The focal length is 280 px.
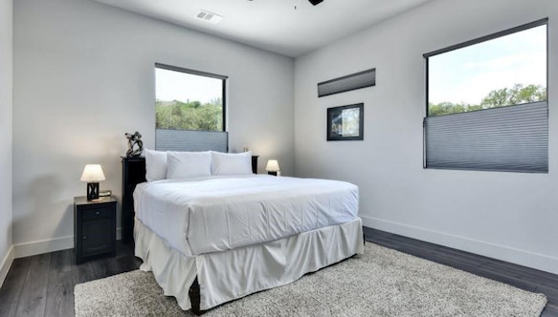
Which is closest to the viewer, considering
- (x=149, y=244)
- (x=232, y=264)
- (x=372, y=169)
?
(x=232, y=264)

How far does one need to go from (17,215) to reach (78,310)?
181 centimetres

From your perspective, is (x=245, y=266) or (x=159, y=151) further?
(x=159, y=151)

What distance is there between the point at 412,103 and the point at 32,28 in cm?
468

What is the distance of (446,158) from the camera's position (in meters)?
3.57

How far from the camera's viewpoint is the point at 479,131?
328 centimetres

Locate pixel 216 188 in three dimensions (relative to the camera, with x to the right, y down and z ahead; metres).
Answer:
(-0.59, 0.28, 2.64)

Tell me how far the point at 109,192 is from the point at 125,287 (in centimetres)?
141

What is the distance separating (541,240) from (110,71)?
16.8ft

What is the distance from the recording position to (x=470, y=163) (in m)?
3.36

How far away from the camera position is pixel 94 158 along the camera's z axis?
3.41 m

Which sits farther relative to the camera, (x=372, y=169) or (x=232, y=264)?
(x=372, y=169)

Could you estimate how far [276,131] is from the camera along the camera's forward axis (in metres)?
5.38

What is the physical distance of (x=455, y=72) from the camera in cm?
350

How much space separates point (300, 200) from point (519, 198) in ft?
7.59

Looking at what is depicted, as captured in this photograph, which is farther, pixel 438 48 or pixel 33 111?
pixel 438 48

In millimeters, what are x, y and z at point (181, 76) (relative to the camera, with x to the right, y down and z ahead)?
(-1500, -1254, 4236)

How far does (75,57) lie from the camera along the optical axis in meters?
3.27

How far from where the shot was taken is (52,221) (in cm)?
314

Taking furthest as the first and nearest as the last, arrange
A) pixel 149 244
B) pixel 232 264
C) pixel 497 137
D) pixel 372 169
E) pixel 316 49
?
pixel 316 49 > pixel 372 169 > pixel 497 137 > pixel 149 244 > pixel 232 264

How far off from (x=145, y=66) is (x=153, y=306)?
3.10 m

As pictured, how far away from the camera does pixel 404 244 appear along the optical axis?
3.55m

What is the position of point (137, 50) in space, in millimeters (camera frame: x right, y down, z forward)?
(-1928, -1476, 3729)
